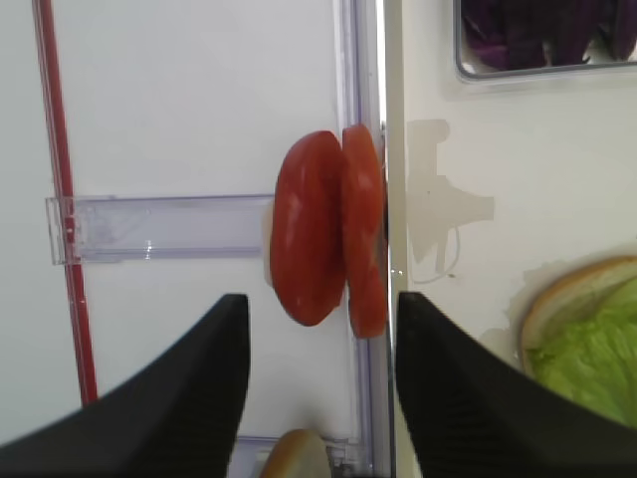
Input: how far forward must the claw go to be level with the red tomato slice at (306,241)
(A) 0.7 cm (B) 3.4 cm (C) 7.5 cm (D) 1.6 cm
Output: C
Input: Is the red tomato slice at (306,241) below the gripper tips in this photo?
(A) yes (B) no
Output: B
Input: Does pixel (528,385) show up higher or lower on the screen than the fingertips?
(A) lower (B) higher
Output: A
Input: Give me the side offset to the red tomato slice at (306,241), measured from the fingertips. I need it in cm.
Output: Left by 0.6 cm
